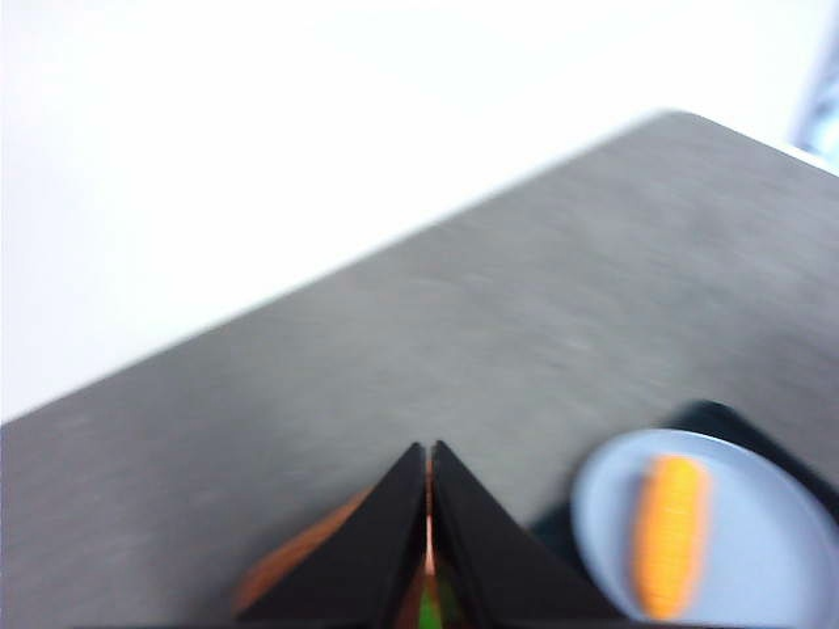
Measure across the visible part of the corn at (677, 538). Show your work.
Real size ≈ 6.4 cm
Edges: (634, 534), (705, 541)
Apparent size = sqrt((705 - 634)^2 + (541 - 534)^2) = 71 px
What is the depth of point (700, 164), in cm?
94.7
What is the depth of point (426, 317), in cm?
71.9
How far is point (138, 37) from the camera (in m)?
0.505
